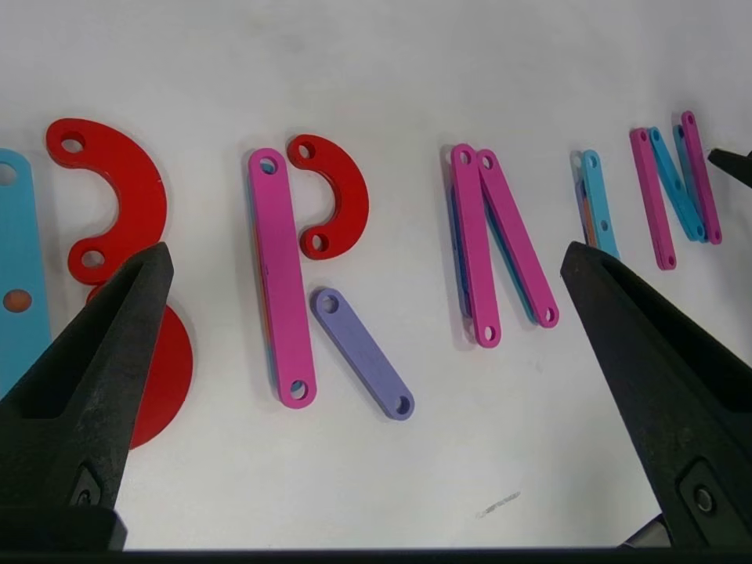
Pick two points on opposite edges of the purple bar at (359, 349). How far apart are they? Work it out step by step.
Real span ≈ 9.0 cm
Endpoints: (316, 289), (408, 417)
Span in the image = √((408 − 316)² + (417 − 289)²) = 158 px
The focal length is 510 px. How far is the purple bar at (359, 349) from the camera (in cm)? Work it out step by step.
Distance from the camera = focal length × real span / span in the image = 510 × 9.0 / 158 = 29.1 cm
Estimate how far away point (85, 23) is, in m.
0.23
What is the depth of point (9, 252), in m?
0.20
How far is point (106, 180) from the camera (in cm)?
22.8
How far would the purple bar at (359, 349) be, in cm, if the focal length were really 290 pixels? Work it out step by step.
Distance from the camera = focal length × real span / span in the image = 290 × 9.0 / 158 = 16.5 cm
